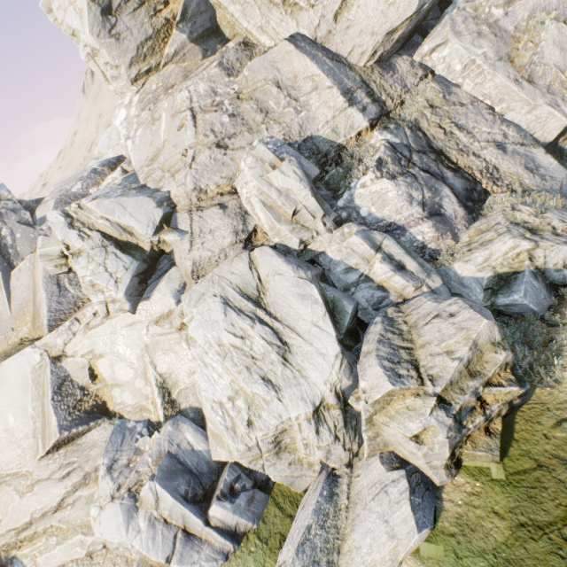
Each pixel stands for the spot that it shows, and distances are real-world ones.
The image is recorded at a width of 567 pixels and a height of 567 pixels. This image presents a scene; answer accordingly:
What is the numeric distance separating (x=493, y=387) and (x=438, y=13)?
1492 cm

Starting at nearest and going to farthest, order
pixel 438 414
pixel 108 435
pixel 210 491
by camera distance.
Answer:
pixel 438 414
pixel 210 491
pixel 108 435

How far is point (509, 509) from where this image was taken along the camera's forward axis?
502 centimetres

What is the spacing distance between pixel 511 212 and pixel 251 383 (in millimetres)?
8764

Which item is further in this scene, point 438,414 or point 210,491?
point 210,491

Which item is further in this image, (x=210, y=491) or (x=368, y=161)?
(x=368, y=161)

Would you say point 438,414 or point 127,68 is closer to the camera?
point 438,414

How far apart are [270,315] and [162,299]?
15.2ft

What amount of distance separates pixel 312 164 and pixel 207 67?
791 centimetres

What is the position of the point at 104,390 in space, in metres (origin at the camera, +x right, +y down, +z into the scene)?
(-6.26, 3.75, 9.95)

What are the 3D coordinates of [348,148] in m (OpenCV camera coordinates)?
(2.38, -4.94, 10.38)

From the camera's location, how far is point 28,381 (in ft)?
34.6

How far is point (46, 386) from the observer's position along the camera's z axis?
10289 millimetres

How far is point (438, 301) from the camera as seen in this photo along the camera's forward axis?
669 cm

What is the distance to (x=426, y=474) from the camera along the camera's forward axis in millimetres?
6055

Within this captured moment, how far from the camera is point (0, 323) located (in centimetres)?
1216

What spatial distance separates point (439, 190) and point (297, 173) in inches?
189

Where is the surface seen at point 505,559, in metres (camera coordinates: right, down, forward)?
(3.62, 4.50, 4.62)

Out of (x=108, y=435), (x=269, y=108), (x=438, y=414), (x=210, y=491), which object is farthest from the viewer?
(x=269, y=108)

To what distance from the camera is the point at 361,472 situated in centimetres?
685

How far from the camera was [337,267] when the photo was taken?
893 cm

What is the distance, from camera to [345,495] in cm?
673

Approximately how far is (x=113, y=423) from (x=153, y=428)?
61.7 inches
